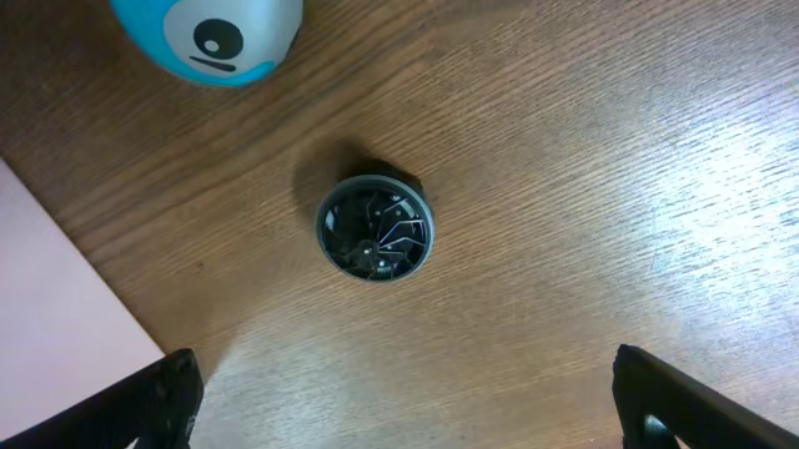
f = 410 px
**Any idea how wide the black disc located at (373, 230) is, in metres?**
About 0.052 m

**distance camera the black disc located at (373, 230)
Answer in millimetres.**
About 174 mm

